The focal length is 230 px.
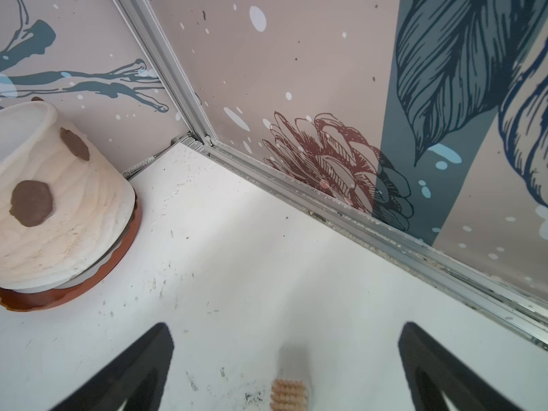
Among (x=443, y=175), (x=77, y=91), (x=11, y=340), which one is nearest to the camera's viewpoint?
(x=443, y=175)

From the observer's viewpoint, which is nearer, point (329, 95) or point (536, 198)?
point (536, 198)

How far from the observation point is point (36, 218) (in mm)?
261

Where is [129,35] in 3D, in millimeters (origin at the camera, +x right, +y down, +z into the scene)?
(-269, -297, 440)

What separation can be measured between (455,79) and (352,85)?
87 mm

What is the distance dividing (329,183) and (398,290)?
0.180 m

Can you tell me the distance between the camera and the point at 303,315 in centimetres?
25.1

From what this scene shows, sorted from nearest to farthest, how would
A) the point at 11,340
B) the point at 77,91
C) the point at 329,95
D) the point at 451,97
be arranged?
1. the point at 451,97
2. the point at 329,95
3. the point at 11,340
4. the point at 77,91

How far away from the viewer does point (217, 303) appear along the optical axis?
0.929 feet

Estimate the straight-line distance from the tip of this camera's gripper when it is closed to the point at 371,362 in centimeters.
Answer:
16.8

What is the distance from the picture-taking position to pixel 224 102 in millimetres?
427

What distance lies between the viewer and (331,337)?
232 millimetres

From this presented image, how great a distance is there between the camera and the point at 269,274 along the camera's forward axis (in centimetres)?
28.8

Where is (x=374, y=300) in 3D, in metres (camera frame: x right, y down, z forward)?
(0.107, 0.093, 0.240)

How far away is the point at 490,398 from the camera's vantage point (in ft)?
0.188

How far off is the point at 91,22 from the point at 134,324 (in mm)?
456

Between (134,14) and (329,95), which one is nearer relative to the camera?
(329,95)

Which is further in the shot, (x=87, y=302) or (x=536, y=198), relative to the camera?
(x=87, y=302)

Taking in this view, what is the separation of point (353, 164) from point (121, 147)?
1.558ft

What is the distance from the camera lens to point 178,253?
34.2cm

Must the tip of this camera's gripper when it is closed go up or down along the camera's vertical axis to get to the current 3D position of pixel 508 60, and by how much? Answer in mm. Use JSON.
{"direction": "up", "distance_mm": 138}

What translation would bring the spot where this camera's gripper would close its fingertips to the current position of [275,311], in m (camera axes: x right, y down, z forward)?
(-0.003, 0.061, 0.165)

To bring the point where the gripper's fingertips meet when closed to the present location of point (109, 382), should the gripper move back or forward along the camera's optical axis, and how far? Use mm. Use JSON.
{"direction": "back", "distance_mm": 28}

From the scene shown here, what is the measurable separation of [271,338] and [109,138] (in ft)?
1.574

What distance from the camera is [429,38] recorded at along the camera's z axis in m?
0.162

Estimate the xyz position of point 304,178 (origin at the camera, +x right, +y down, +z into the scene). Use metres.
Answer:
(0.057, -0.045, 0.415)

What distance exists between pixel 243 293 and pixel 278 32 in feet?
0.915
